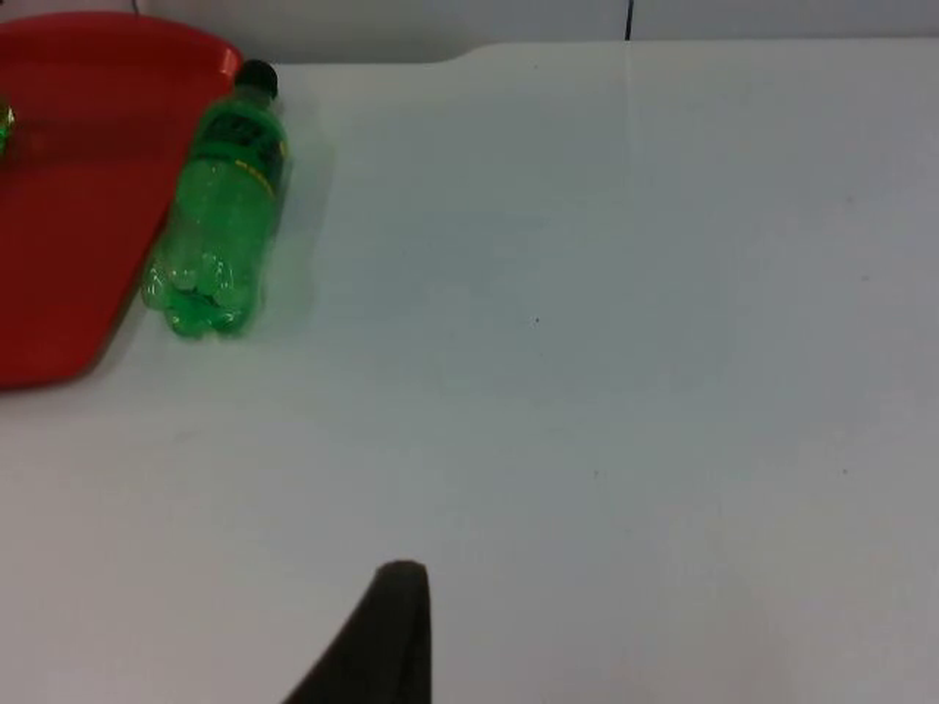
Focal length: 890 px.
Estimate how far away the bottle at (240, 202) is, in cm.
53.6
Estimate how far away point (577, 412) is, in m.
0.489
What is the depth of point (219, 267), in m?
0.509
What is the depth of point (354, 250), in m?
0.581
